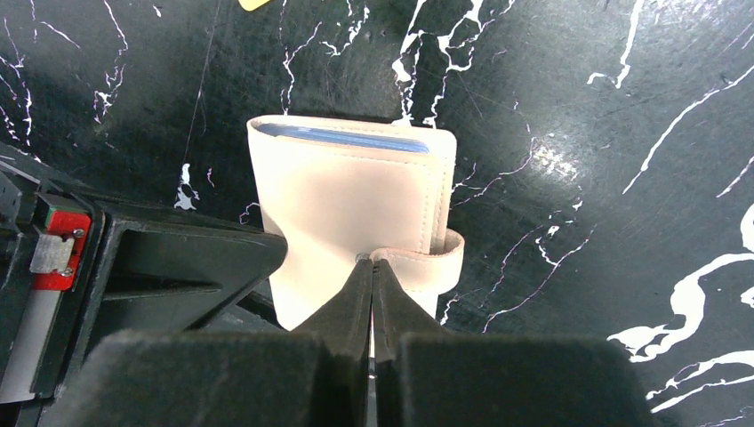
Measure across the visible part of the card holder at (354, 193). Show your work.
Actual size: about 8.1 cm
Edge pixels: (263, 224), (448, 207)
Apparent size = sqrt((448 - 263)^2 + (224 - 207)^2) = 186 px
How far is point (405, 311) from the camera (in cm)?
9.2
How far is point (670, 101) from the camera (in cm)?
12.1
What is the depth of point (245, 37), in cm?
13.9
